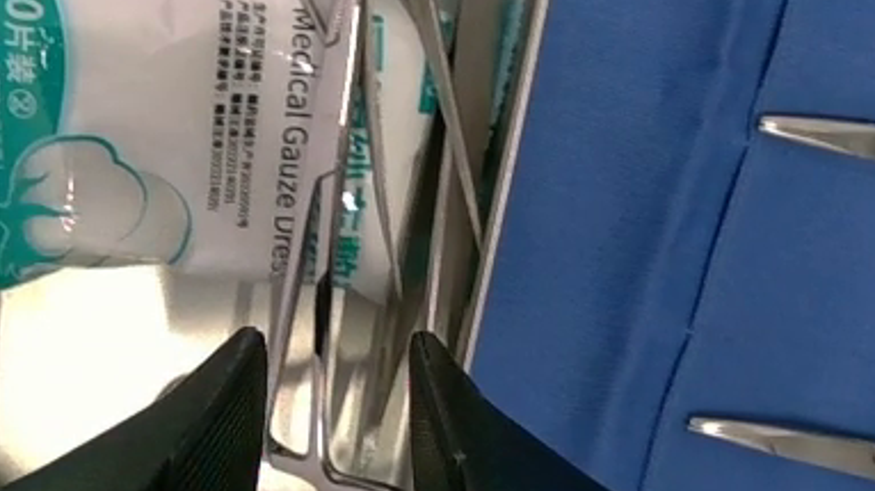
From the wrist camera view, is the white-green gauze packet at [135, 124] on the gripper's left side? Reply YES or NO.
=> YES
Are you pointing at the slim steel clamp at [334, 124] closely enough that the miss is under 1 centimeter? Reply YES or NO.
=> NO
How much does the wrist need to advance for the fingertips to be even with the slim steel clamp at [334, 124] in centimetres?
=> That'd be 2.8 centimeters.
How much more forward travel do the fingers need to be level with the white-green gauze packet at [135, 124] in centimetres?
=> 2.2 centimeters forward.
